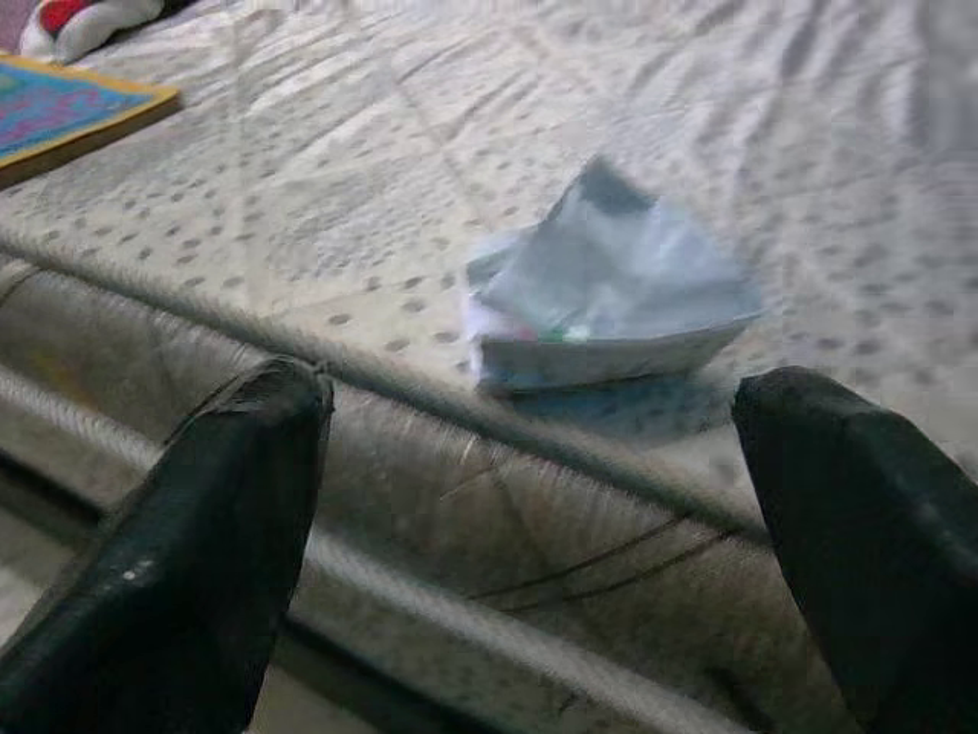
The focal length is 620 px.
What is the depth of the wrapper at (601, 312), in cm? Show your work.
True size ≈ 5.6 cm
Edge pixels: (531, 227), (653, 374)
Size in pixels = √((653 − 531)² + (374 − 227)²) = 191 px
Depth = focal length × true size ÷ size in pixels = 620 × 5.6 ÷ 191 = 18.2 cm
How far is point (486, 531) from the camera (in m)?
0.182
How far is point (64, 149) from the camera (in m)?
0.329
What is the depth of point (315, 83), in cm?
37.0
